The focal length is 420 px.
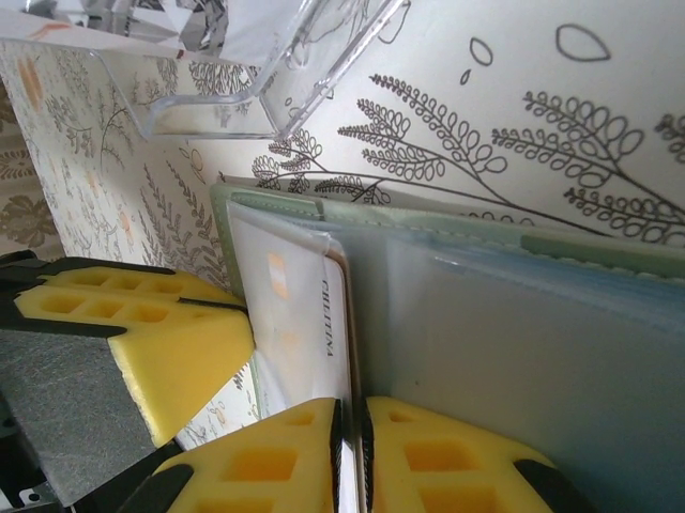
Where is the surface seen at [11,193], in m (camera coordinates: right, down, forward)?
(-0.407, -0.076, 0.503)

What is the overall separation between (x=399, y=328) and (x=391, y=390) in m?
0.016

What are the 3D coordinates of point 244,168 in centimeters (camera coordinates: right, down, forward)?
(-2.9, -2.5, 11.8)

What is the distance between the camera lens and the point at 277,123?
9.9 centimetres

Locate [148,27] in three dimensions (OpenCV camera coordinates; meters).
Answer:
(-0.034, -0.040, 0.072)

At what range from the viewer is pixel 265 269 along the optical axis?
0.117 meters

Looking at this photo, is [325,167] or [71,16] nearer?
[71,16]

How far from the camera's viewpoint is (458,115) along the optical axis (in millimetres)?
64

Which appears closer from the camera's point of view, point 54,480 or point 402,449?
point 402,449

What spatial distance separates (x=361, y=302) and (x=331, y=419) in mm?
24

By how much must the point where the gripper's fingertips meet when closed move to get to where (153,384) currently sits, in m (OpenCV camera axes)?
(-0.052, -0.002, 0.017)

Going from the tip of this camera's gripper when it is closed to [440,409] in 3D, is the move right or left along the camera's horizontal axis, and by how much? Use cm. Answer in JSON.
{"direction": "right", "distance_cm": 1.8}

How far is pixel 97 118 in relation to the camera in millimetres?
212

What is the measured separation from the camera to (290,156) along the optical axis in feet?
0.328

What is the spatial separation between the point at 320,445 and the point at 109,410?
72 millimetres

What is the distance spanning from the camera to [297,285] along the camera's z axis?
0.340ft

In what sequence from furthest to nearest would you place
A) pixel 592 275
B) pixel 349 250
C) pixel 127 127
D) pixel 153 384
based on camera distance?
pixel 127 127 > pixel 153 384 > pixel 349 250 > pixel 592 275

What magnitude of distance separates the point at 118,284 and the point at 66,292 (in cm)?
1.6

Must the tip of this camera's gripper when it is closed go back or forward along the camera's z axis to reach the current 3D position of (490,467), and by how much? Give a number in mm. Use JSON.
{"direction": "back", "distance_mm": 32}

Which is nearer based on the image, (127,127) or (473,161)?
(473,161)

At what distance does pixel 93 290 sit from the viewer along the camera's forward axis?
12.8 cm

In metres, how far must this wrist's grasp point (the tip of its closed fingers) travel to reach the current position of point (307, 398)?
0.026

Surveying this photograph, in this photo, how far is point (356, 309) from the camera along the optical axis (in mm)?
91

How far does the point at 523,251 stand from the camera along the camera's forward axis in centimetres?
6.6

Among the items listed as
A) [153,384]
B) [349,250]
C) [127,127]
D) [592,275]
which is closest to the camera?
[592,275]

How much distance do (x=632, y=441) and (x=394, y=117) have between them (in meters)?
0.061

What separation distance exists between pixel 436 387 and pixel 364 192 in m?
0.041
